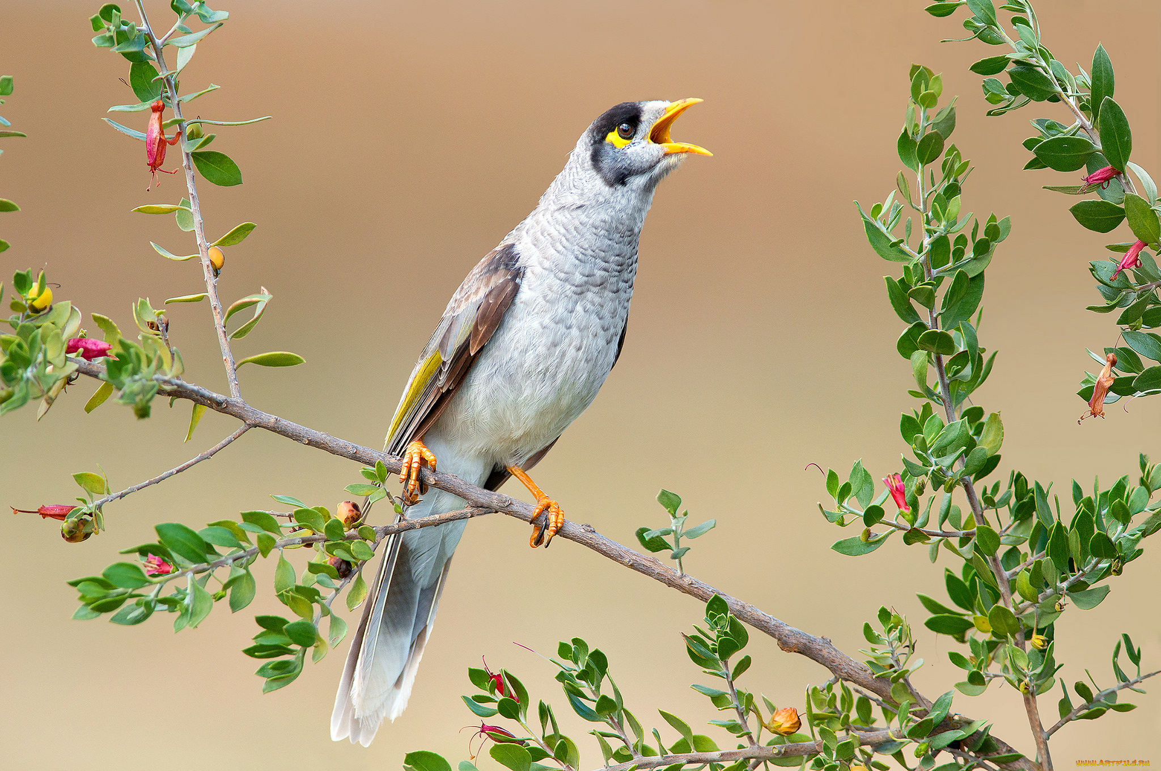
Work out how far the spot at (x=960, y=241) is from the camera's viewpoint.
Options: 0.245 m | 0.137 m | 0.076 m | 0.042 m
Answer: 0.245 m
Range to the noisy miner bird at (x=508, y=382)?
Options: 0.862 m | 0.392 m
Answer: 0.392 m
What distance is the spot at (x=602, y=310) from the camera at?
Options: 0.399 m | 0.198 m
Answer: 0.399 m
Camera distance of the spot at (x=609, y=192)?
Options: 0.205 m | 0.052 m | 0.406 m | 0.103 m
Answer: 0.406 m
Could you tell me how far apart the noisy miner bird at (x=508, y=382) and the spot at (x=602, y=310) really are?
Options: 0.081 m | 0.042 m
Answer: 0.042 m
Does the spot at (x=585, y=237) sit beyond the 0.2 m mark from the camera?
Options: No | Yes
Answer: Yes
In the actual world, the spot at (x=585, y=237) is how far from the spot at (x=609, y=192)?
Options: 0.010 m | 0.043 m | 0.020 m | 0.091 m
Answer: 0.020 m
